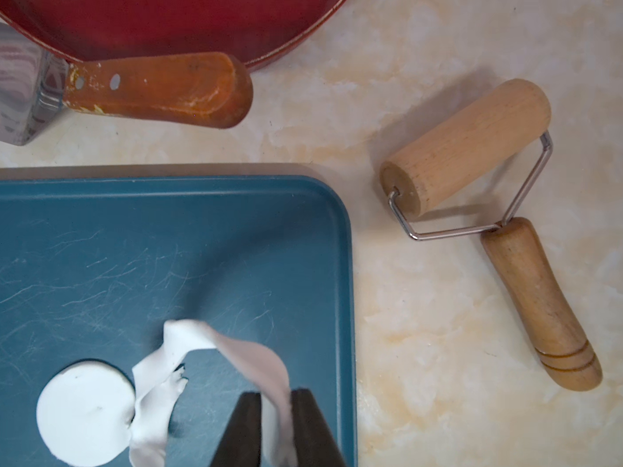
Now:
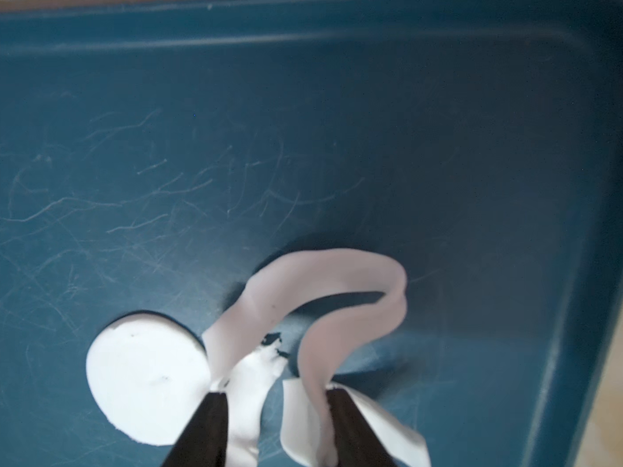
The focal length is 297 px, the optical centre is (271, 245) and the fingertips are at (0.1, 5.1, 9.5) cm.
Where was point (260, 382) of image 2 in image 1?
[168, 397]
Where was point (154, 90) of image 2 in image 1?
[101, 219]
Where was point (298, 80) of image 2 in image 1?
[184, 213]
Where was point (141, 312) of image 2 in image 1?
[84, 360]
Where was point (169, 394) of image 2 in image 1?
[101, 420]
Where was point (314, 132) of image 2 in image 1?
[194, 239]
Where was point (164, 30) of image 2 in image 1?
[108, 189]
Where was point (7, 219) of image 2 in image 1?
out of view
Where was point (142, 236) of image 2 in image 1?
[87, 306]
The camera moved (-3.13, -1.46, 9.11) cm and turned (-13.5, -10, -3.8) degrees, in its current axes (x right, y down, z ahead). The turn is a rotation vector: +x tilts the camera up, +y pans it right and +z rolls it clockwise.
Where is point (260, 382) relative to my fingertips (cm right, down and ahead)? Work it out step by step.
Same point in image 1: (168, 397)
Lens distortion: small
Corrected for the turn = (168, 397) rotated by (13.5, 10, 3.8) degrees = (223, 308)
Shift in y = 308 - 382 = -74 px
Pixels from centre = 308 - 245 = 63 px
Depth = (focal length · move down - pixels from centre · move ahead) / shift = (297 · (-1.46) - 63 · 9.11) / (-74) = (-433.62 - 573.93) / (-74) = -1007.55 / (-74) = 13.6 cm
Right of the camera ≈ -0.5 cm
Down from the camera ≈ 5.9 cm
Offset = (right, down, depth) - fingertips = (-0.5, 5.9, 13.6) - (0.1, 5.1, 9.5) = (-0.6, 0.8, 4.1) cm
Between the fingers? no
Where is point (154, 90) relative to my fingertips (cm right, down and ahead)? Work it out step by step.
Same point in image 1: (101, 219)
Lens distortion: small, but non-square pixels can throw off triangulation
Depth by eye ≈ 11.5 cm
Right of the camera ≈ -4.6 cm
Down from the camera ≈ -5.6 cm
Offset = (right, down, depth) - fingertips = (-4.6, -5.6, 11.5) - (0.1, 5.1, 9.5) = (-4.7, -10.7, 2.0) cm
Between the fingers? no
